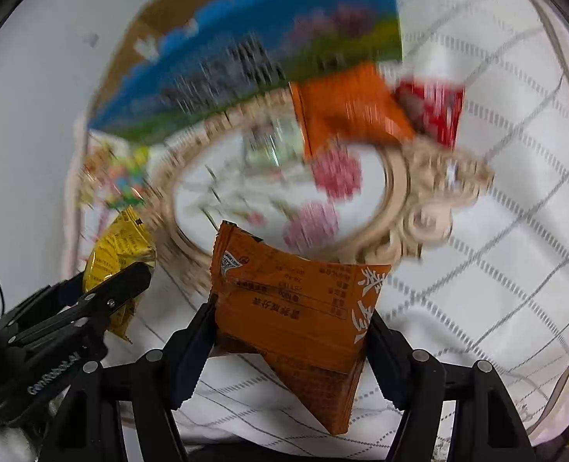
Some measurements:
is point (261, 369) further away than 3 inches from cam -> Yes.
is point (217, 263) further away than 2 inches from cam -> Yes.
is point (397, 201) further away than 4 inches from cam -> Yes.
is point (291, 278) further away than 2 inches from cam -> Yes.
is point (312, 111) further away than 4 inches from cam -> Yes.
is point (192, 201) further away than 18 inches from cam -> No.
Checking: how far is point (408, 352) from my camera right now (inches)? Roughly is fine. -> 3 inches.
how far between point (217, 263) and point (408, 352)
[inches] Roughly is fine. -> 4 inches.
